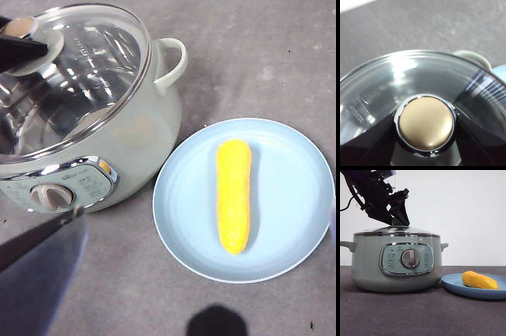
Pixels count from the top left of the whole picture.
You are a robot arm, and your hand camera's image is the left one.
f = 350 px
### Which is the shorter reach from the fingertips, the plate located at <298, 195> or the corn located at <235, 194>? Answer in a sentence.
I'd say the corn.

